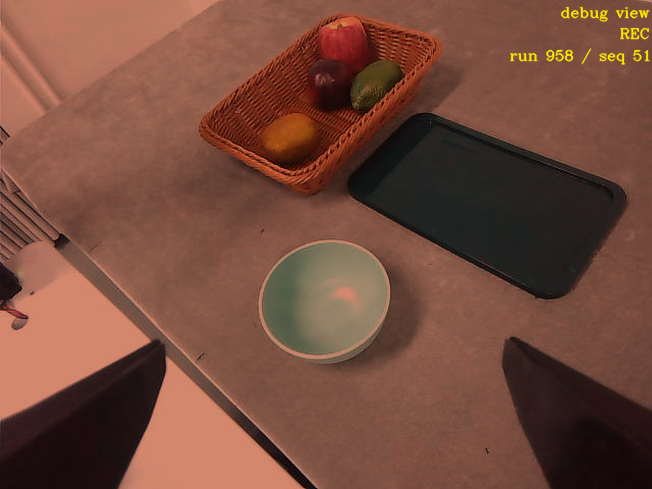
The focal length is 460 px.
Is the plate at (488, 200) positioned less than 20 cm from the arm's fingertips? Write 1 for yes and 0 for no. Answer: 0
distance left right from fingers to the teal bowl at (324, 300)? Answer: left 1.0 cm
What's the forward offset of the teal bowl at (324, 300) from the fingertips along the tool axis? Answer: 30.7 cm
